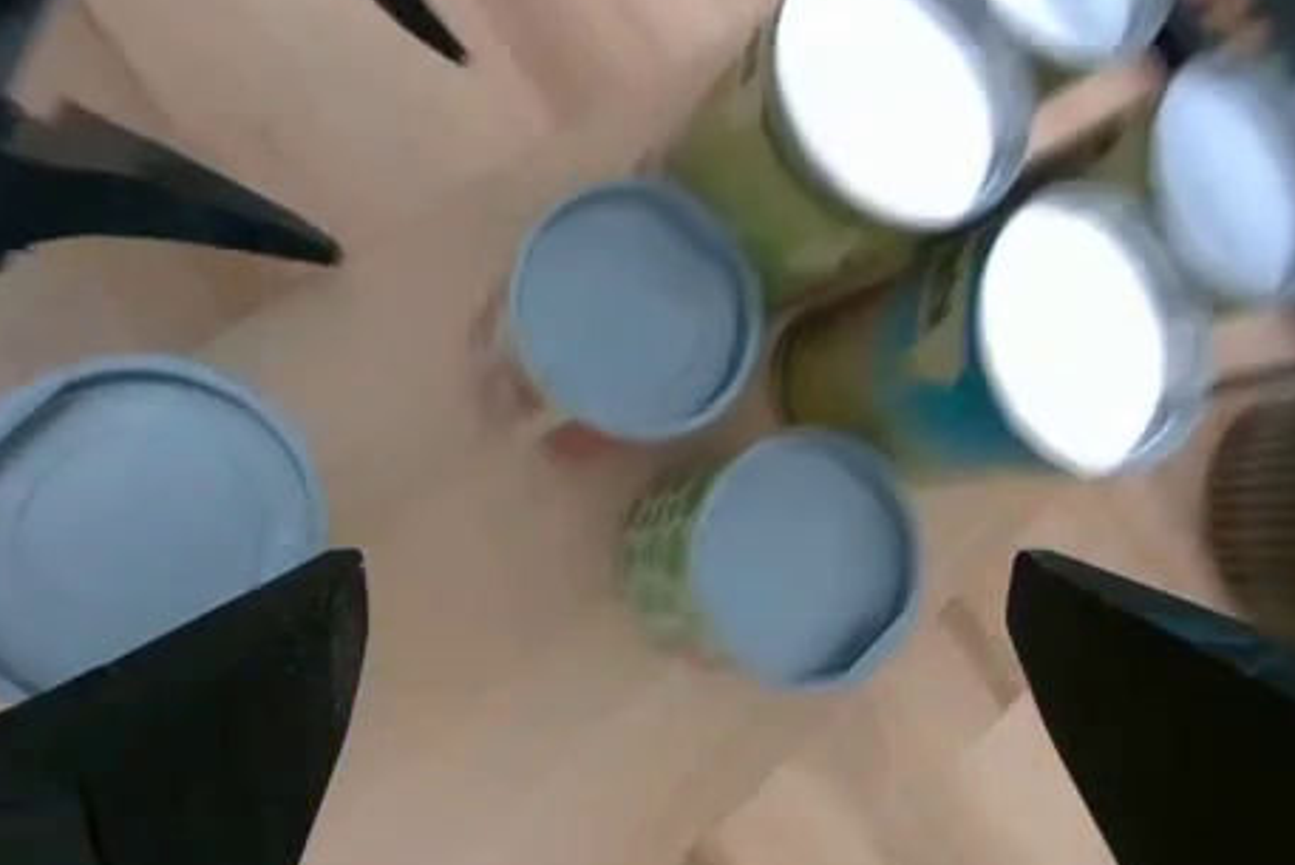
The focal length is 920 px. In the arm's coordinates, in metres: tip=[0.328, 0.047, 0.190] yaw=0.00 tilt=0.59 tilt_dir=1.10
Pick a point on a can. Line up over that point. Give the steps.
Can: pixel (772, 562)
Going straight down, the gripper lands at: (494, 577)
Gap right in the image ≈ 0.060 m
Gap up in the image ≈ 0.004 m
Image right, in the arm's axes = (cos(yaw), sin(yaw)) = (cos(0.00), sin(0.00)) = (1.000, 0.000)
Image up, in the arm's axes = (-sin(yaw), cos(yaw)) = (0.000, 1.000)
Move = gap right * image right + gap up * image up = 0.060 * (1.000, 0.000) + 0.004 * (0.000, 1.000) = (0.060, 0.004) m
Target = tip + move = (0.328, 0.047) + (0.060, 0.004) = (0.388, 0.051) m
Distance to move = sqrt(0.060^2 + 0.004^2) = 0.060 m
Lined up before moving (within 0.02 m)? 0.060 >= 0.02, so no
